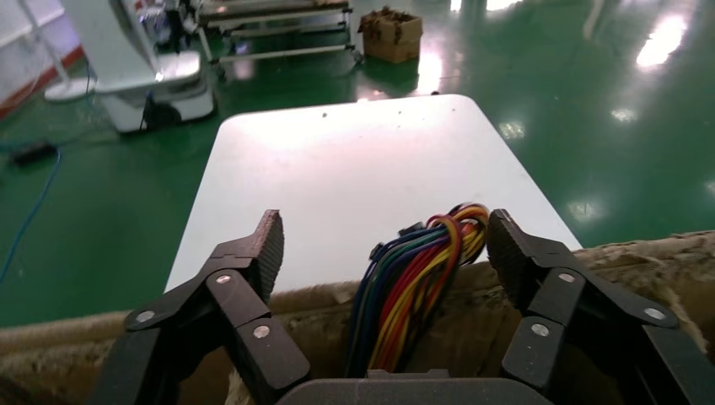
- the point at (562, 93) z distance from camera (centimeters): 233.0
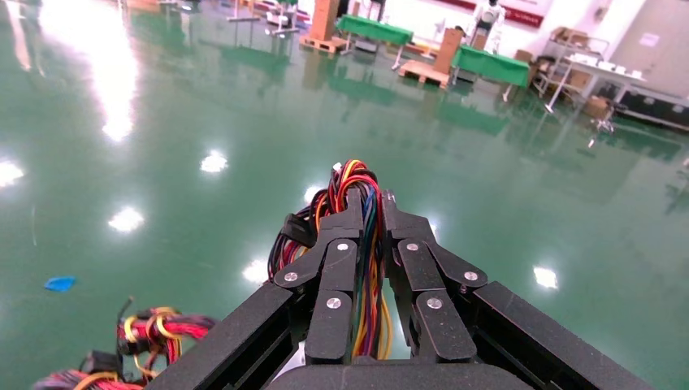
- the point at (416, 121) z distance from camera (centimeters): 433.7
